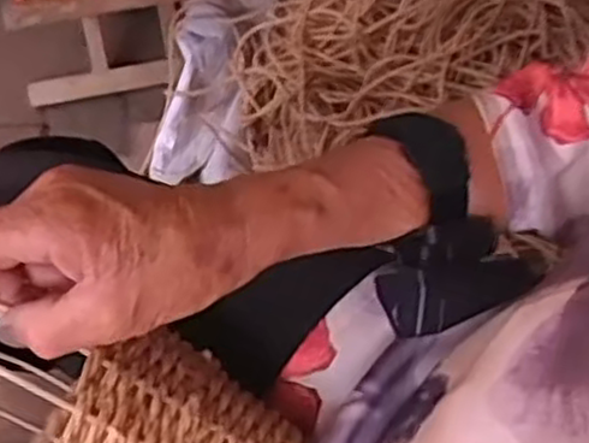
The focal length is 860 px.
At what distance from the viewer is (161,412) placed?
0.370 metres

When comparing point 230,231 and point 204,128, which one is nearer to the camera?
point 230,231

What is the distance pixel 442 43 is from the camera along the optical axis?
40.13 inches

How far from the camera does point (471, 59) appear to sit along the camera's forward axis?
3.238 ft

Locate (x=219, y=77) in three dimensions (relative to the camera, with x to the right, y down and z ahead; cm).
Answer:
(-9.7, -18.5, 109.3)

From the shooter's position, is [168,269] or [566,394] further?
[168,269]

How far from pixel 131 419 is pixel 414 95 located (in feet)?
2.360

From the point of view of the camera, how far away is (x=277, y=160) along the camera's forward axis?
1108 millimetres

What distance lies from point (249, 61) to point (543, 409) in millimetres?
884

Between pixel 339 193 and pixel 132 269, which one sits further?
pixel 339 193

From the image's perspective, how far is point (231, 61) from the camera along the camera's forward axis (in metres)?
1.068

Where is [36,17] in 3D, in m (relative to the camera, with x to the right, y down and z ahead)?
(-0.300, -0.237, 0.978)

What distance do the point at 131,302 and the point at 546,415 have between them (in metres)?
0.158

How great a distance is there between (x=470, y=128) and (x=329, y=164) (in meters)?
0.073

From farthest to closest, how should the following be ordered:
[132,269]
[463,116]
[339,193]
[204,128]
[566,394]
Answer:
[204,128] → [463,116] → [339,193] → [132,269] → [566,394]

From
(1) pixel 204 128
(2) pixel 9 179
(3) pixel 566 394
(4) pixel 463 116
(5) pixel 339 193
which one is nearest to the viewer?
(3) pixel 566 394

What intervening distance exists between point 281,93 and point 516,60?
0.922 ft

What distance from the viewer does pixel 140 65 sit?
1.134 metres

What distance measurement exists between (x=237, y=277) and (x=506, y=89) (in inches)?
6.48

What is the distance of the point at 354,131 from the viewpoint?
40.04 inches

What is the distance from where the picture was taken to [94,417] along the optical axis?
0.352m

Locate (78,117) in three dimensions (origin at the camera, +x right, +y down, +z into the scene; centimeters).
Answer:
(-29.0, -14.0, 114.1)

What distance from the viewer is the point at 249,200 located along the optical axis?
14.40 inches
